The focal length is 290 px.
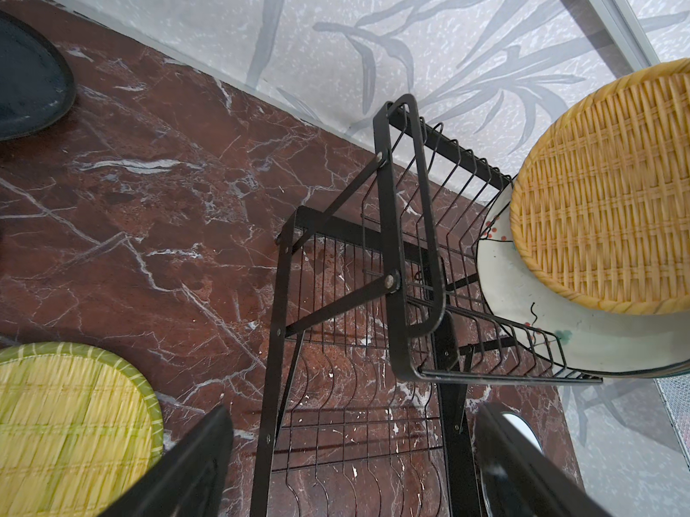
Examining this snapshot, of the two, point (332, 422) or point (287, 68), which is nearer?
point (332, 422)

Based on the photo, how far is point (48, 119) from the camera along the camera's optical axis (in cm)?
31.8

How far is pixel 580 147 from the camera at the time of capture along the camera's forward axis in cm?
25.3

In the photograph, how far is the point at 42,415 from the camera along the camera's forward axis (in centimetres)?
24.6

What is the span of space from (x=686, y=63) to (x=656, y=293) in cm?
15.8

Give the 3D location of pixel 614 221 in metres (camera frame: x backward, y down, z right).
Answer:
(-0.231, -0.029, 0.222)

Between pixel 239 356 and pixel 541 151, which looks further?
pixel 239 356

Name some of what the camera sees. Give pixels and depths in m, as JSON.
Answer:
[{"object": "cream floral plate", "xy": [525, 305], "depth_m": 0.285}]

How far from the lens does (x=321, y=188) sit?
506 mm

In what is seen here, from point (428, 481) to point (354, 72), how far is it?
626 mm

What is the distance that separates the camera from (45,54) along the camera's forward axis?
33.7 centimetres

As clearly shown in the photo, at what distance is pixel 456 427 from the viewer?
41.7cm

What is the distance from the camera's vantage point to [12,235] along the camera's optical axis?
28.2 cm

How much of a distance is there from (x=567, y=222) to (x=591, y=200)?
0.02 m

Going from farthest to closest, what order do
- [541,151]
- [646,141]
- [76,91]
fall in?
[76,91] → [541,151] → [646,141]

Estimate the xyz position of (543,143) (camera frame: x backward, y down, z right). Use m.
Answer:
(-0.275, -0.105, 0.193)

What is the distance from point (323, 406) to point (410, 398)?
157mm

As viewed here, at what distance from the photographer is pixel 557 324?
259 mm
